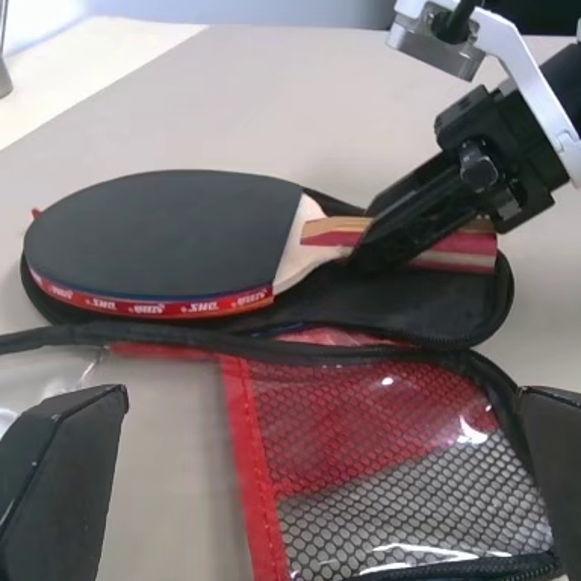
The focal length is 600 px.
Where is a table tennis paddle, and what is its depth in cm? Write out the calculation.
Pixel: (179, 244)
Endpoints: (24, 244), (354, 244)
Size in the image = 354 - 24 = 330 px
True size: about 17.9 cm
Depth = focal length * true size / size in the image = 600 * 17.9 / 330 = 32.5 cm
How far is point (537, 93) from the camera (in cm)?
23.3
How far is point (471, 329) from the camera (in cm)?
26.5
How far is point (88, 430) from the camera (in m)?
0.085
